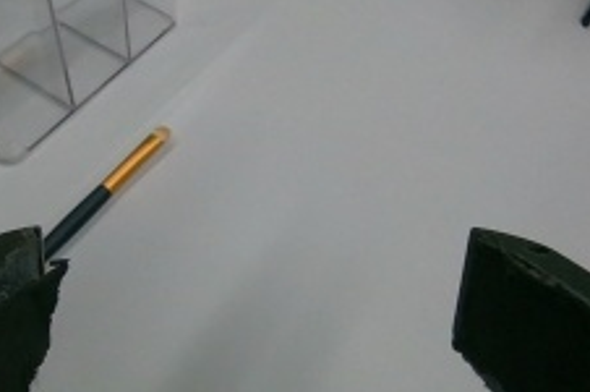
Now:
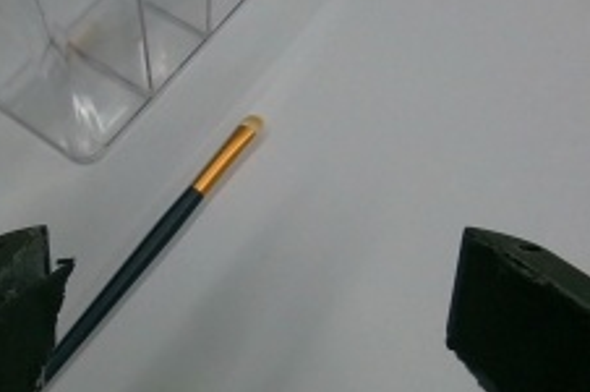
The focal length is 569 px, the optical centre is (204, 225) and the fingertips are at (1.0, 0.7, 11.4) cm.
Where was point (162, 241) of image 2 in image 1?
[69, 232]
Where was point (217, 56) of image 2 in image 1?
[138, 78]
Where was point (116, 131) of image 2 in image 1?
[39, 138]
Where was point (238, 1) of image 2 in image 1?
[159, 33]
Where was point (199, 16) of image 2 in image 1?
[120, 43]
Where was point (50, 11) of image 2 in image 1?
out of view
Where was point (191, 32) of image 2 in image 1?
[114, 57]
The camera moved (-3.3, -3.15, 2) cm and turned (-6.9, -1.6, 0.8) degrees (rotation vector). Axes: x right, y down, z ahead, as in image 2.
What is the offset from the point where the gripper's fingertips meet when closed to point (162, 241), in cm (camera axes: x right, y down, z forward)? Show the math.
In image 1: (69, 232)
Lens distortion: small
Without the rotation = (69, 232) rotated by (6.9, 1.6, -0.8) degrees = (85, 165)
Parallax in x = 85 - 162 = -77 px
Pixels from centre = 85 - 204 = -119 px
Depth = (focal length · move right - pixels from centre · move ahead) / parallax = (569 · (-3.3) - (-119) · 2) / (-77) = (-1877.7 - (-238)) / (-77) = -1639.7 / (-77) = 21.3 cm
Right of the camera = (x - centre x) · depth / focal length = (162 - 204) · 21.3 / 569 = -1.6 cm
Down from the camera = (y - centre y) · depth / focal length = (241 - 225) · 21.3 / 569 = 0.6 cm
From the fingertips = (right, down, depth) - fingertips = (-1.6, 0.6, 21.3) - (1.0, 0.7, 11.4) = (-2.6, -0.1, 9.9) cm
Between the fingers? no
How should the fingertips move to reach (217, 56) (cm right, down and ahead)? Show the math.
In image 1: (138, 78)
Lens distortion: small
Without the rotation = (138, 78) rotated by (6.9, 1.6, -0.8) degrees = (149, 4)
Parallax in x = 149 - 217 = -68 px
Pixels from centre = 149 - 204 = -55 px
Depth = (focal length · move right - pixels from centre · move ahead) / parallax = (569 · (-3.3) - (-55) · 2) / (-68) = (-1877.7 - (-110)) / (-68) = -1767.7 / (-68) = 26.0 cm
Right of the camera = (x - centre x) · depth / focal length = (217 - 204) · 26.0 / 569 = 0.6 cm
Down from the camera = (y - centre y) · depth / focal length = (56 - 225) · 26.0 / 569 = -7.7 cm
From the fingertips = (right, down, depth) - fingertips = (0.6, -7.7, 26.0) - (1.0, 0.7, 11.4) = (-0.4, -8.4, 14.6) cm
Between the fingers? no
